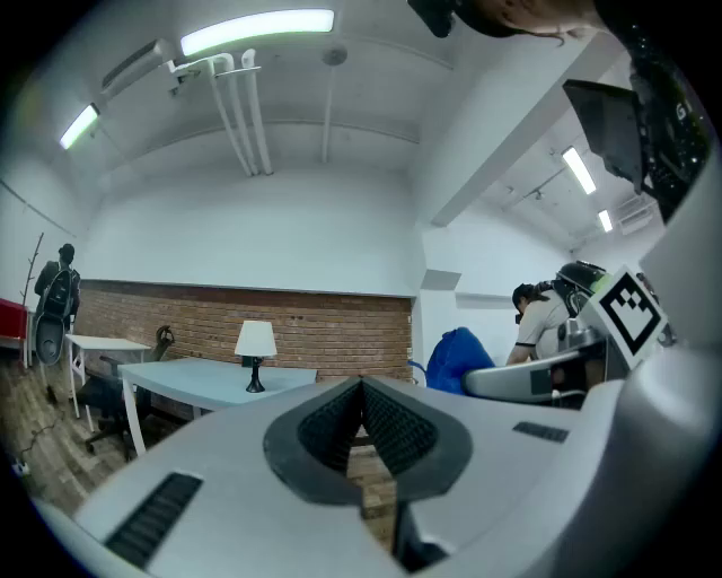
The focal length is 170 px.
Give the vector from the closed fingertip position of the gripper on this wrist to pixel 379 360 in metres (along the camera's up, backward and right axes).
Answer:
(-0.605, -1.425, 0.174)

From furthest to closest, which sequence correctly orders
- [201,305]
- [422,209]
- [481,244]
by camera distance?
[481,244]
[422,209]
[201,305]

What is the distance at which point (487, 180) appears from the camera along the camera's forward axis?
39.96 inches

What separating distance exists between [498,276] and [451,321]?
1103 mm

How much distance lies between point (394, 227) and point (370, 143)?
43.96 inches

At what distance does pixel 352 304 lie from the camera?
1619mm

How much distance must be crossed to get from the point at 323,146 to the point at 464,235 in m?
2.037

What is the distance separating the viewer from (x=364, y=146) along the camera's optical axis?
1.709 meters

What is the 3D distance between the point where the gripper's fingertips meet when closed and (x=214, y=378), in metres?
1.260

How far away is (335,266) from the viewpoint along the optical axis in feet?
5.025

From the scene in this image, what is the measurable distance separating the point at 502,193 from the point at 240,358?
13.760 ft

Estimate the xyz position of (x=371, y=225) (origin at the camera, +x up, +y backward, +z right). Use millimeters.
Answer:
(698, -1725, 120)

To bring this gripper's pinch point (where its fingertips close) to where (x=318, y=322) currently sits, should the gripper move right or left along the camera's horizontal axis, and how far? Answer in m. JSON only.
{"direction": "left", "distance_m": 0.388}

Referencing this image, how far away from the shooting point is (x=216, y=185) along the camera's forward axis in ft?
4.874

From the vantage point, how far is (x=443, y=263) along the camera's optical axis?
1504mm

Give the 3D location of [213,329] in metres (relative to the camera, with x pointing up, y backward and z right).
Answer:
(-0.357, -1.292, -1.378)

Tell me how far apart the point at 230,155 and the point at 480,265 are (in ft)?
11.576

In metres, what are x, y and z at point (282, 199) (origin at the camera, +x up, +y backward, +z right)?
(0.986, -1.601, -0.832)

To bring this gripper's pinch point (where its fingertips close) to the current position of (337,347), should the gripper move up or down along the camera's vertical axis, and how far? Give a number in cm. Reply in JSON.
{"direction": "down", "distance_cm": 45.6}

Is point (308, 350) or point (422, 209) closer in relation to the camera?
point (308, 350)

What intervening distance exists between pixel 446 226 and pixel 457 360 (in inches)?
73.64

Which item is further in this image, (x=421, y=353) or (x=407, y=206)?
(x=407, y=206)

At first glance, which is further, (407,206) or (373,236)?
(407,206)

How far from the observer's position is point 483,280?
71.44 inches

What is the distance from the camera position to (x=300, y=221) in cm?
157.6

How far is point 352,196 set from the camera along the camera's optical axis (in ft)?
5.815

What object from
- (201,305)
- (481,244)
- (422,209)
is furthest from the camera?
(481,244)
